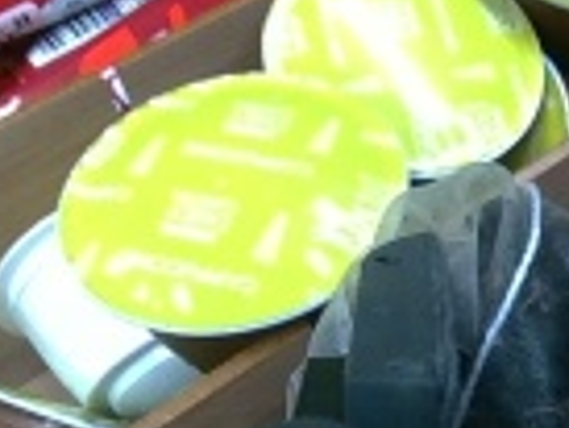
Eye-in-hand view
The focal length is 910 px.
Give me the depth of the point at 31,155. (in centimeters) 17
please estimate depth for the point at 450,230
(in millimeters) 97
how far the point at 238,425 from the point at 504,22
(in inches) 4
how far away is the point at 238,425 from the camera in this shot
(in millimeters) 129
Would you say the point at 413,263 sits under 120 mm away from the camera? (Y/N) Y
